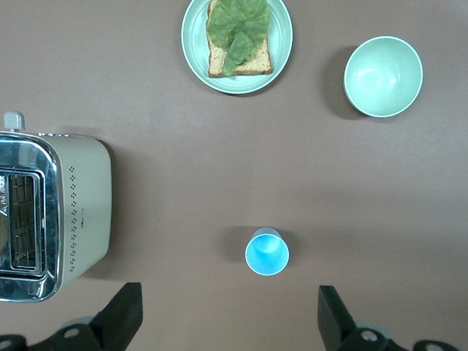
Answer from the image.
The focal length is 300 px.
[request] Tell me the distance between the camera and the light-blue cup at (266, 251).
Options: 35 cm | 60 cm
[reply] 60 cm
[request] is it lined up with the light-blue cup at (266, 251) within 4.8 cm or not
Options: No | Yes
[reply] No
